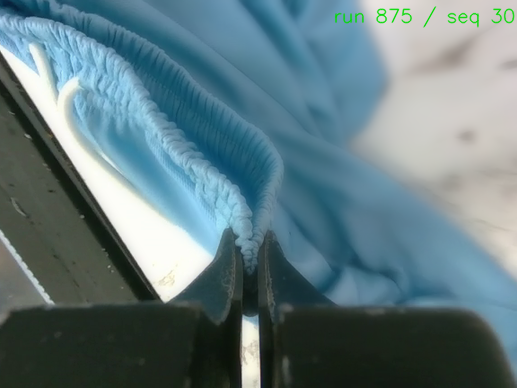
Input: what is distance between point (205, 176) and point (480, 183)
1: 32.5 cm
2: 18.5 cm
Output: 2: 18.5 cm
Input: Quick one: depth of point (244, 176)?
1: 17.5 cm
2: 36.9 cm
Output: 1: 17.5 cm
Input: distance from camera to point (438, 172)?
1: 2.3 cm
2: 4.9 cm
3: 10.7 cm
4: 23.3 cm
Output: 4: 23.3 cm
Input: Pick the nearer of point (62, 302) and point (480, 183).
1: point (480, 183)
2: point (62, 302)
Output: 1: point (480, 183)
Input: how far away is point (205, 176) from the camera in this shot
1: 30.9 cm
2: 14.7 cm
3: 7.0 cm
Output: 2: 14.7 cm
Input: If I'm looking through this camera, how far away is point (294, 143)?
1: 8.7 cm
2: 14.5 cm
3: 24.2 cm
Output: 3: 24.2 cm
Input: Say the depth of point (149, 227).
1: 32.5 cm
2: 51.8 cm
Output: 1: 32.5 cm
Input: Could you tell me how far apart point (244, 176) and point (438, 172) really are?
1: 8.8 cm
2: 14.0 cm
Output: 2: 14.0 cm
